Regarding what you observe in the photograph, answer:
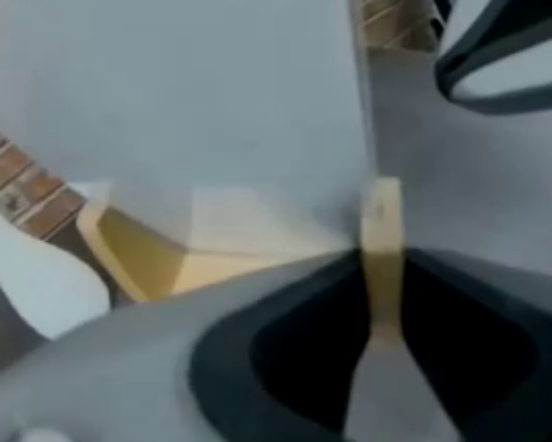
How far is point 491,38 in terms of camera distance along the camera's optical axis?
7.8 centimetres

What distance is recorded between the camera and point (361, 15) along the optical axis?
29.93 inches

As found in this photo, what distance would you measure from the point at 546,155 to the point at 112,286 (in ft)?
1.953

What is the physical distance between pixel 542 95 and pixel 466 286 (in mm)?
66

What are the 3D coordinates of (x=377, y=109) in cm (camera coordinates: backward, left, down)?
(-47.7, -16.7, -18.0)

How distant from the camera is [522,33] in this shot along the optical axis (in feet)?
0.216

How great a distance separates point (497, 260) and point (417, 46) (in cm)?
103.3

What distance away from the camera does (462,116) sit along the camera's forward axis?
0.385 metres

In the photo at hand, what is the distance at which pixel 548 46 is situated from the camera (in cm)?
6.0

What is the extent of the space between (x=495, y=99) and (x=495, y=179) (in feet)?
0.932

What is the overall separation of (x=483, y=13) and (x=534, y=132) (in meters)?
0.346

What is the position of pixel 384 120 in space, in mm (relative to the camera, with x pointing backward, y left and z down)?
(-453, -168, -153)

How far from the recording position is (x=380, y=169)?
15.57 inches

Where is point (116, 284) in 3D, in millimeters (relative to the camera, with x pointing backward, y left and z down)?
(-458, 221, 97)

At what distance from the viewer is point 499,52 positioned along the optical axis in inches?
2.89

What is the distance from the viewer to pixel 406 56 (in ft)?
1.816

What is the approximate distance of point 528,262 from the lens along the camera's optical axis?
0.797ft
